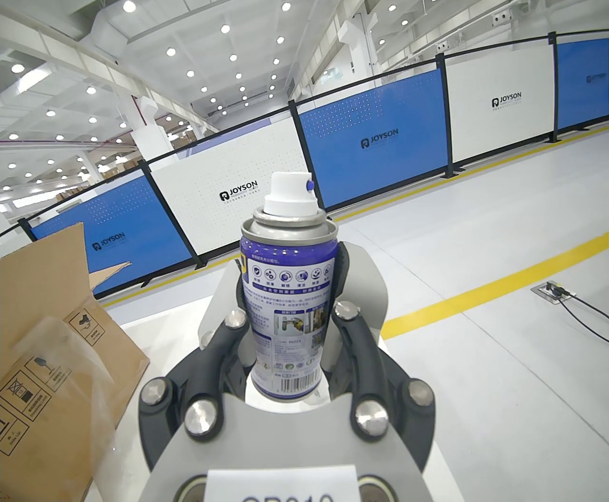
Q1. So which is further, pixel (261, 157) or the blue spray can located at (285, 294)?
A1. pixel (261, 157)

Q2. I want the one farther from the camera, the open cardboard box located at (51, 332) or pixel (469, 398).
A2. pixel (469, 398)

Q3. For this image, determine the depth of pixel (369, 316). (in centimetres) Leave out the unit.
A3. 10.2

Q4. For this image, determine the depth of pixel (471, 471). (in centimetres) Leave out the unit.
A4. 55.3

